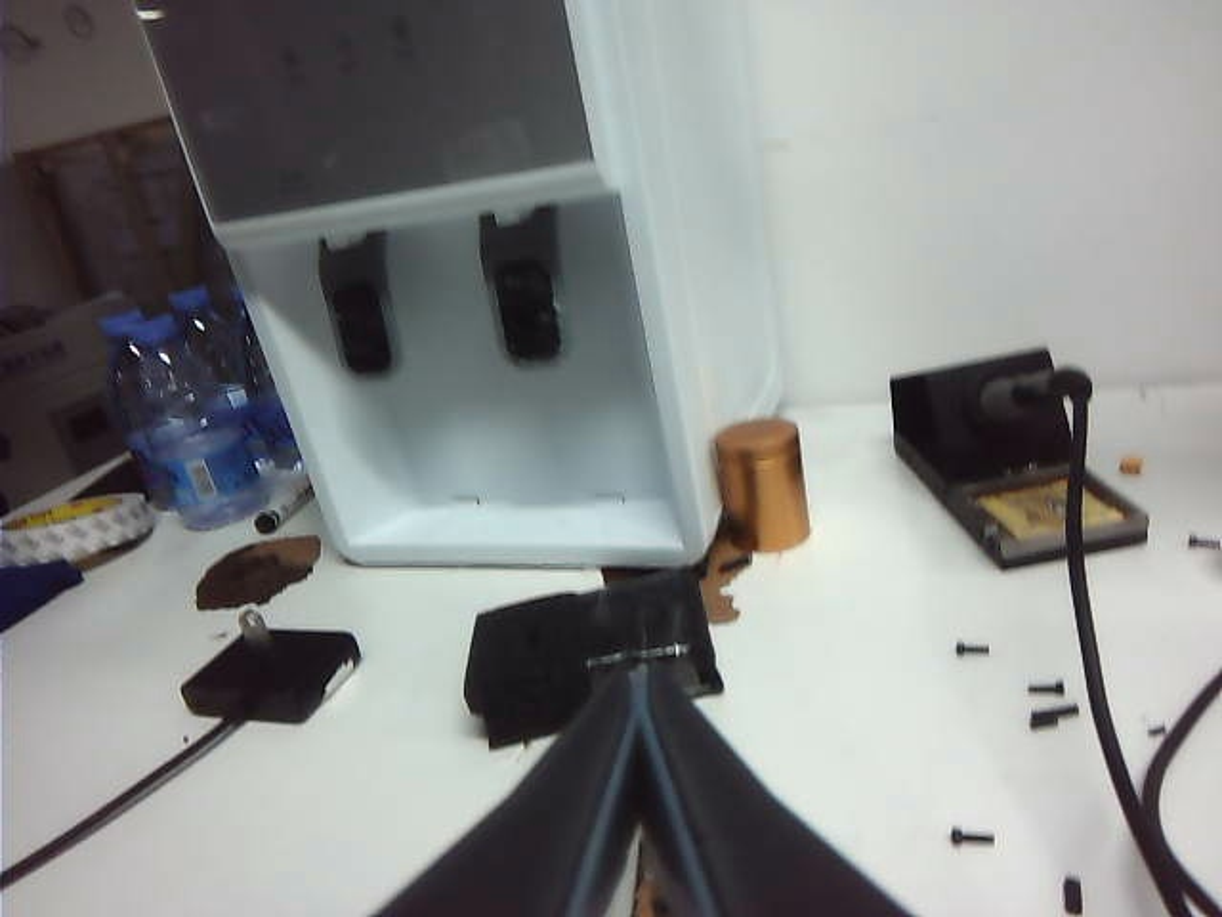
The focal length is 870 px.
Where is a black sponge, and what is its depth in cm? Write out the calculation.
Location: (575, 658)
Opposite edges: (465, 685), (707, 629)
Size in the image = √((707 - 465)² + (685 - 629)²) = 248 px
True size ≈ 10.6 cm
Depth = focal length · true size / size in the image = 870 · 10.6 / 248 = 37.2 cm
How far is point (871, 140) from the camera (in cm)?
56.6
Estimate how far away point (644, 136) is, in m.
0.393
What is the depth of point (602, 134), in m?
0.376
